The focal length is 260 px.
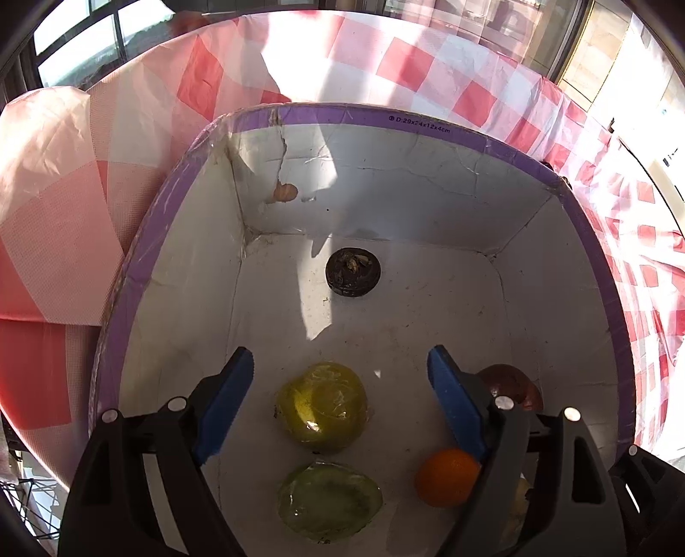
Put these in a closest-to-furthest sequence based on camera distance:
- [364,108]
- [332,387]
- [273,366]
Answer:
[364,108], [332,387], [273,366]

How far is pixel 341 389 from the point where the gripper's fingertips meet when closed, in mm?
36

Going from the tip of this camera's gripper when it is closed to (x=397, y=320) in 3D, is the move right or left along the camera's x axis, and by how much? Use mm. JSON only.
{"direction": "right", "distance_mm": 42}

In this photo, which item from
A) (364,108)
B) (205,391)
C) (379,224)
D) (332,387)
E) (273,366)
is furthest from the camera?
(379,224)

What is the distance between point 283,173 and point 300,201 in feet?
0.097

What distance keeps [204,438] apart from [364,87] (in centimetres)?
31.4

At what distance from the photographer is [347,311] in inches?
7.64

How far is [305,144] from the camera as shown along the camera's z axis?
0.470 feet

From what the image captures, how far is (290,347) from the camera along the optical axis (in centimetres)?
17.8

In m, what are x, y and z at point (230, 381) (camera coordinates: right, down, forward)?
(-0.041, 0.037, 0.087)

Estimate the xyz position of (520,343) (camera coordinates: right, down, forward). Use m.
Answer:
(0.154, 0.053, 0.184)

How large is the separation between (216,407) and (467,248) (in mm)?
232

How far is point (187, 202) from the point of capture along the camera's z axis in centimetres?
10.3

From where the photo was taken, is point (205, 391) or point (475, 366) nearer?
point (205, 391)

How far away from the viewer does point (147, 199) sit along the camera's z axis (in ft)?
0.287

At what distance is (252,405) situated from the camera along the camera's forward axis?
15.8cm

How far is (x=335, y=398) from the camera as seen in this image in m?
0.146

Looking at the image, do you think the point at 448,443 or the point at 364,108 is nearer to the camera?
the point at 364,108

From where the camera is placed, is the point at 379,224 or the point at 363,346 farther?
the point at 379,224

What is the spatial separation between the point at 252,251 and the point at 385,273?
0.109 meters

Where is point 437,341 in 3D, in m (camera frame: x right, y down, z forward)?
(0.074, 0.046, 0.191)

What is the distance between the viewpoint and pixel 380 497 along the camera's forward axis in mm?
115

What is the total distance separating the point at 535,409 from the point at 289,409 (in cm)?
15.6

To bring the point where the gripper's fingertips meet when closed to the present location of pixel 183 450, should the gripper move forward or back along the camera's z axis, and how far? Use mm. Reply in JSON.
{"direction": "back", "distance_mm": 78}

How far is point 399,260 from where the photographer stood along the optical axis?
0.216 m

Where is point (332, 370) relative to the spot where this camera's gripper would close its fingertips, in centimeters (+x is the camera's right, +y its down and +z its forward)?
(-0.6, 2.0, 2.7)

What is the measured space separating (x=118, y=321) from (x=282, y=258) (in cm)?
14.5
